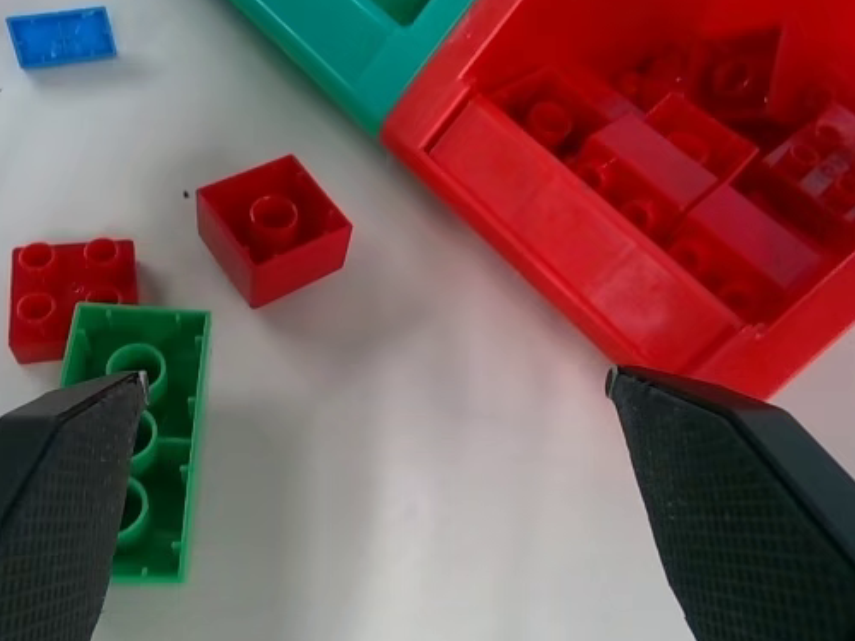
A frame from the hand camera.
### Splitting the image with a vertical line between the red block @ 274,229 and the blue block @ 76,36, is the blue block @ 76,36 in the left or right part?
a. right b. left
b

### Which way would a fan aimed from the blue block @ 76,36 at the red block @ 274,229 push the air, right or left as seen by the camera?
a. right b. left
a

